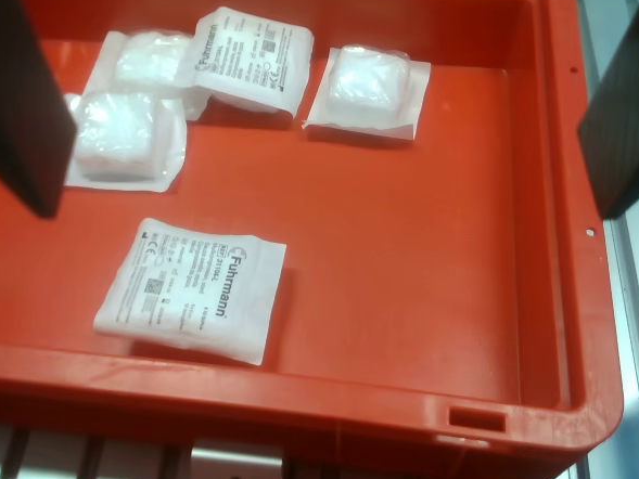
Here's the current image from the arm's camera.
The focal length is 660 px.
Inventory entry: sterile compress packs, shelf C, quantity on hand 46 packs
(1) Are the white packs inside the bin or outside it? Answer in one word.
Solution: Inside
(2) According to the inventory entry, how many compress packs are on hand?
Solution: There are 46 packs on hand.
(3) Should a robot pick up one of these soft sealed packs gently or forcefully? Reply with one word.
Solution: Gently
(4) What is the distance between the camera and the flat printed packet seen at [195, 289]? [mm]
Solution: approximately 343 mm
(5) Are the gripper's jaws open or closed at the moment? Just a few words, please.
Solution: The jaws are open.
(6) Not the pixel distance, the real one: how far is the flat printed packet seen at [195, 289] from the tray floor seen at [418, 256]? [mm]
Solution: approximately 131 mm
